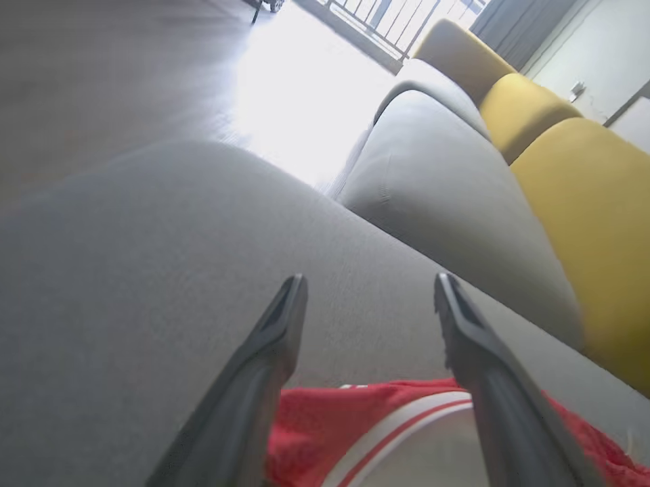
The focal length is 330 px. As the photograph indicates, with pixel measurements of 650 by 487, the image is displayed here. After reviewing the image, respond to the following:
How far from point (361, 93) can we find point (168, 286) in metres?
2.368

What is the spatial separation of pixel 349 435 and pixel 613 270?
32.79 inches

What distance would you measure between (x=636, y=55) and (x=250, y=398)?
2347 mm

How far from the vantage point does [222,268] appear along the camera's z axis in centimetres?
26.2

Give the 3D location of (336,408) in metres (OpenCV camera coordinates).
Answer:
(0.007, 0.097, 0.191)

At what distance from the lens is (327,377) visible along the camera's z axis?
0.746ft

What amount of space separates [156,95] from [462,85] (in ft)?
7.094

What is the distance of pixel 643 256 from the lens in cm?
64.0

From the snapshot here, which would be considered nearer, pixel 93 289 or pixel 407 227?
pixel 93 289

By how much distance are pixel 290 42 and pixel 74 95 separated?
5.458 ft

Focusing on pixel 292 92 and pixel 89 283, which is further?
pixel 292 92

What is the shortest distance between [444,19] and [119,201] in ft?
9.154

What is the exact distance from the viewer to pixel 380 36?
3410 mm

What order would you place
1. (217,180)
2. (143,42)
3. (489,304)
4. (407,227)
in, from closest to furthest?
(217,180) < (489,304) < (407,227) < (143,42)

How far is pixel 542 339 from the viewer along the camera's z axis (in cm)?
41.1

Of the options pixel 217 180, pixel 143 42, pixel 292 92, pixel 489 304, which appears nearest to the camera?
pixel 217 180

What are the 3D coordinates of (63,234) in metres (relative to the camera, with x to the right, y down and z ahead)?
(-0.173, -0.006, 0.240)

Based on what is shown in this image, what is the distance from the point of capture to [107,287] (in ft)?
0.719

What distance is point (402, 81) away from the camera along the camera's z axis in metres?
1.607

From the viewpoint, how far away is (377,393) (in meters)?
0.206

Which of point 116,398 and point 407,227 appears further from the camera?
point 407,227

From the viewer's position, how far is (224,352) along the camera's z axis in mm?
211

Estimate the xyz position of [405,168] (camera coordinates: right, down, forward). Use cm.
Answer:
(16.9, -15.6, 67.8)
